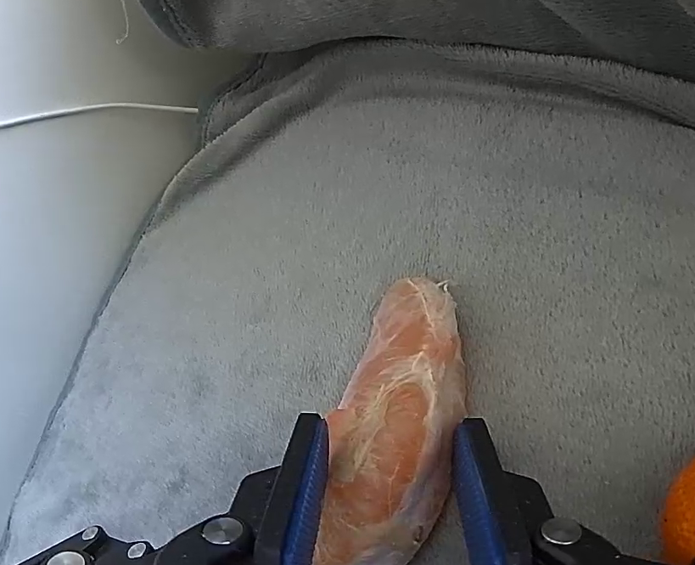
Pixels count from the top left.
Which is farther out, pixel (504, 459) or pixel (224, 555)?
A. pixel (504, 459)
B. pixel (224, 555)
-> A
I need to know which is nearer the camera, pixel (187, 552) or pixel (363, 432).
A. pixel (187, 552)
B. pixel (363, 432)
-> A
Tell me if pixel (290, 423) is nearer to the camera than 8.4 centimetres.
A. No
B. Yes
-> A
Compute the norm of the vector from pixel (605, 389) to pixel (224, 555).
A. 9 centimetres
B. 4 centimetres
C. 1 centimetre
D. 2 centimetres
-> A
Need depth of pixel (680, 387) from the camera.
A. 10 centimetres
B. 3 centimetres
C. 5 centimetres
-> A
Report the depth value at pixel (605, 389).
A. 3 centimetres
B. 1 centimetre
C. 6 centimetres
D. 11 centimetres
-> D
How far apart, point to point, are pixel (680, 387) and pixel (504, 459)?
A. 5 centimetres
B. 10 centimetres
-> A
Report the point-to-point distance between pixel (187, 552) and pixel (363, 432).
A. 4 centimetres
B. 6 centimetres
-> B
